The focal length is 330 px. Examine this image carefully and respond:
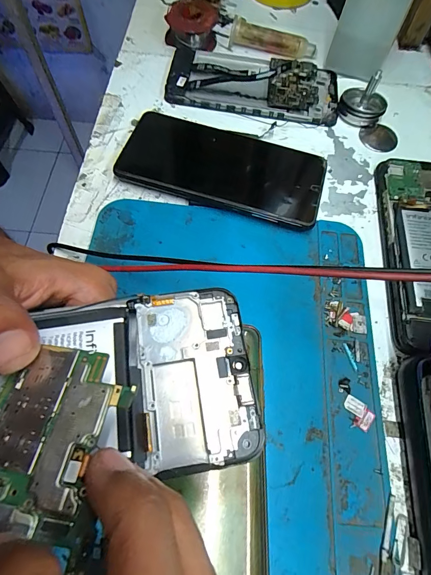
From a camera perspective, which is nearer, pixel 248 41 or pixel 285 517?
pixel 285 517

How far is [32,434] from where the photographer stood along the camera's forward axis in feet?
0.320

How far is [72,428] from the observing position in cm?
9.8

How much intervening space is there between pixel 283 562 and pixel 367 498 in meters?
0.056

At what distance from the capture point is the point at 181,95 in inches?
11.87

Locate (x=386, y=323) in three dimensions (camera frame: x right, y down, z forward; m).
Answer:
(0.116, 0.024, 0.226)

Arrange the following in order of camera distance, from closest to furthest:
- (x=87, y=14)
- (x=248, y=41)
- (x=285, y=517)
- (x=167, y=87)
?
(x=285, y=517) < (x=167, y=87) < (x=248, y=41) < (x=87, y=14)

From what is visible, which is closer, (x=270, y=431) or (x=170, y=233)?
(x=270, y=431)

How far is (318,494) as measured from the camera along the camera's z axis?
18.2cm

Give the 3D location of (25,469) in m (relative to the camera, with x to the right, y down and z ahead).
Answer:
(-0.053, 0.051, 0.093)

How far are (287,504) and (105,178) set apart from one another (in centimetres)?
25.3

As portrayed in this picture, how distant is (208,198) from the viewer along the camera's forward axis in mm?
246

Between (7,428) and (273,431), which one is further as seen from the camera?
(273,431)

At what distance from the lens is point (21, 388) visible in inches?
4.15

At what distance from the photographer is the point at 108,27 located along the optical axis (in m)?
1.225

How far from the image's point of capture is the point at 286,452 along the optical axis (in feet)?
0.621

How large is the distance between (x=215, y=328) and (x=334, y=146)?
0.757 feet

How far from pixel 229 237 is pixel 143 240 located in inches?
2.49

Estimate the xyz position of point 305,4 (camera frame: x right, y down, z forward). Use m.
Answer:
(0.105, -0.331, 0.389)

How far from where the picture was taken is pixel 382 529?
176 millimetres

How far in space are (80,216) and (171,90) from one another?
0.149m

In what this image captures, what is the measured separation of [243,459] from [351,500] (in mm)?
101

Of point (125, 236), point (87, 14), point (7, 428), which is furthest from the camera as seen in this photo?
point (87, 14)
